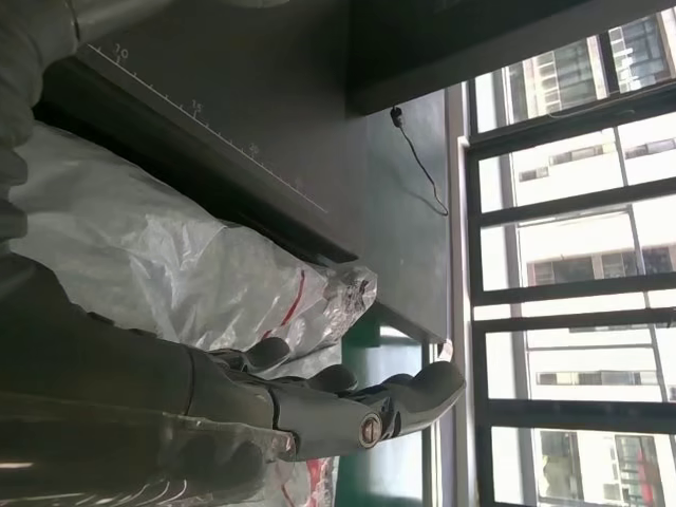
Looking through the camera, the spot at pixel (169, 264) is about 0.256 meters away.
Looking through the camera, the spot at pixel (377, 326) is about 0.519 meters away.
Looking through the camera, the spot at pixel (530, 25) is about 0.323 meters away.
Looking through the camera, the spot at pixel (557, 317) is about 2.439 meters away.
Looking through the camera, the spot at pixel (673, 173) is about 2.358 meters away.
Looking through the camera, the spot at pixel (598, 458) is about 2.166 meters away.
